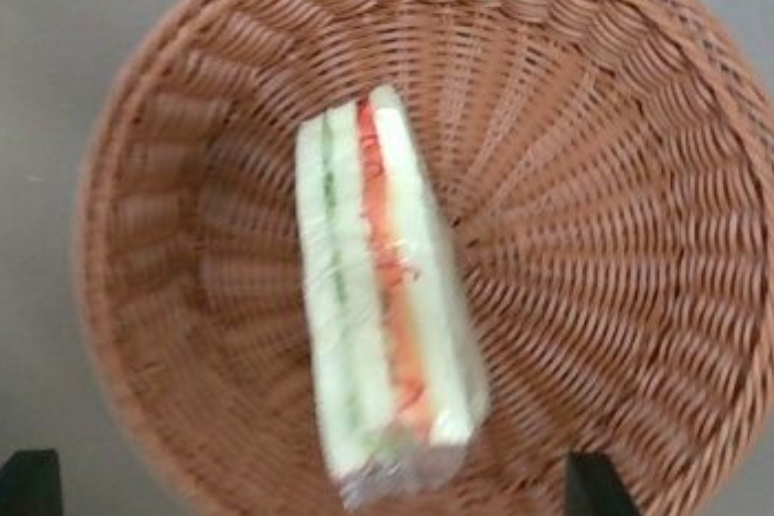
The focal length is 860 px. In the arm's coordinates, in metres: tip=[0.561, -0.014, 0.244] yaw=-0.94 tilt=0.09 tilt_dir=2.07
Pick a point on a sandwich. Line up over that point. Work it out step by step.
Sandwich: pixel (382, 303)
Spot straight below the gripper: (382, 277)
Error right in the picture ≈ 0.000 m
Error up in the picture ≈ -0.008 m
Picture right, in the arm's axes = (cos(yaw), sin(yaw)) = (cos(-0.94), sin(-0.94)) = (0.590, -0.808)
Picture up, in the arm's axes = (-sin(yaw), cos(yaw)) = (0.808, 0.590)
Move = error right · picture right + error up · picture up = 0.000 · (0.590, -0.808) + (-0.008) · (0.808, 0.590) = (-0.006, -0.005) m
Goal = tip + move = (0.561, -0.014) + (-0.006, -0.005) = (0.555, -0.019) m
Distance to move = √((-0.006)² + (-0.005)²) = 0.008 m
Lined up already (within 0.02 m)? 0.008 < 0.02, so yes
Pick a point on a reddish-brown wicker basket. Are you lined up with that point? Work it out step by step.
Reddish-brown wicker basket: pixel (642, 206)
Spot straight below the gripper: (382, 277)
Error right in the picture ≈ 0.108 m
Error up in the picture ≈ 0.012 m
Picture right, in the arm's axes = (cos(yaw), sin(yaw)) = (cos(-0.94), sin(-0.94)) = (0.590, -0.808)
Picture up, in the arm's axes = (-sin(yaw), cos(yaw)) = (0.808, 0.590)
Move = error right · picture right + error up · picture up = 0.108 · (0.590, -0.808) + 0.012 · (0.808, 0.590) = (0.073, -0.080) m
Goal = tip + move = (0.561, -0.014) + (0.073, -0.080) = (0.634, -0.094) m
Distance to move = √(0.073² + (-0.080)²) = 0.108 m
Lined up (within 0.02 m)? 0.108 ≥ 0.02, so no
